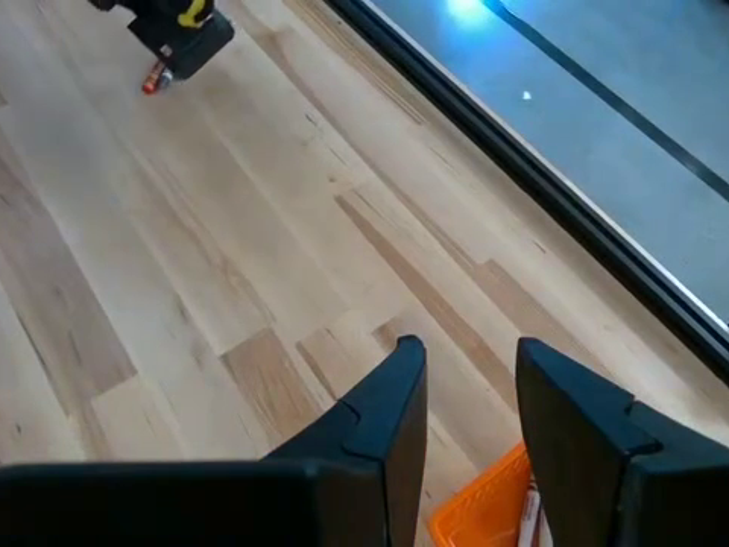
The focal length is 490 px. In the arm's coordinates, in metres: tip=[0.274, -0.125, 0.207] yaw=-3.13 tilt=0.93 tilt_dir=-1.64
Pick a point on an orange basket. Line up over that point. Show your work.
Orange basket: pixel (476, 521)
Spot straight below the gripper: (414, 498)
Gap right in the picture ~ 0.037 m
Gap up in the picture ~ -0.012 m
Picture right, in the arm's axes = (cos(yaw), sin(yaw)) = (cos(-3.13), sin(-3.13)) = (-1.000, -0.012)
Picture up, in the arm's axes = (-sin(yaw), cos(yaw)) = (0.012, -1.000)
Move = gap right * picture right + gap up * picture up = 0.037 * (-1.000, -0.012) + (-0.012) * (0.012, -1.000) = (-0.037, 0.012) m
Goal = tip + move = (0.274, -0.125) + (-0.037, 0.012) = (0.237, -0.113) m
Distance to move = sqrt((-0.037)**2 + 0.012**2) = 0.039 m
Lined up already (within 0.02 m)? 0.039 >= 0.02, so no
